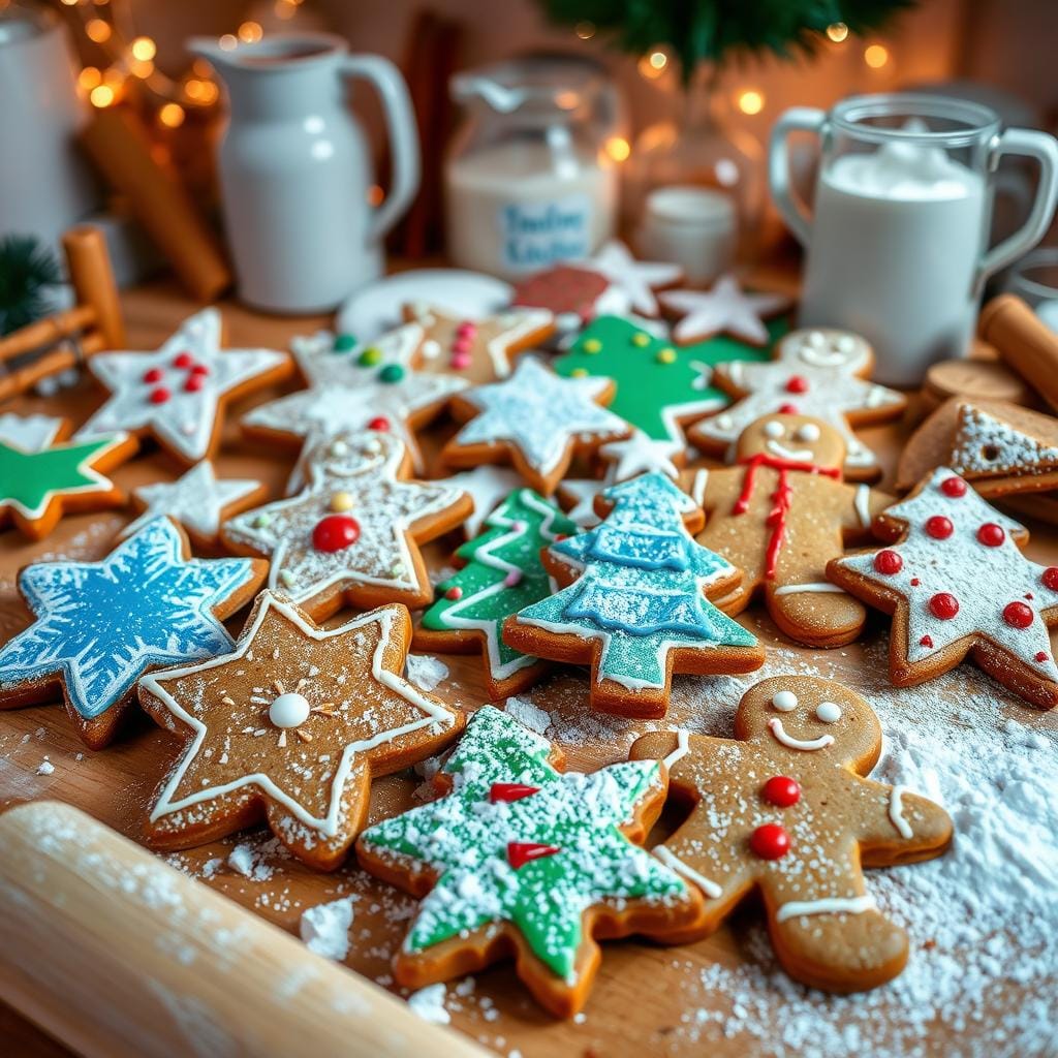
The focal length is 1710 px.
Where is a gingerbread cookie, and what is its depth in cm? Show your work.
Position in the image: (528, 865)
Opposite edges: (360, 858), (693, 887)
Size in the image = sqrt((693 - 360)**2 + (887 - 858)**2) = 334 px
Real size ~ 10.1 cm
Distance from the camera = focal length * real size / size in the image = 1710 * 10.1 / 334 = 51.7 cm
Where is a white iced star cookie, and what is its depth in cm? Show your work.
Position in the image: (180, 387)
Opposite edges: (81, 428), (283, 353)
Size in the image = sqrt((283 - 81)**2 + (428 - 353)**2) = 215 px
Real size ~ 8.9 cm
Distance from the camera = focal length * real size / size in the image = 1710 * 8.9 / 215 = 70.8 cm
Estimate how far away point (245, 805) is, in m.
0.538
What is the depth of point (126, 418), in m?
0.692
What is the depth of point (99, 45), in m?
0.849
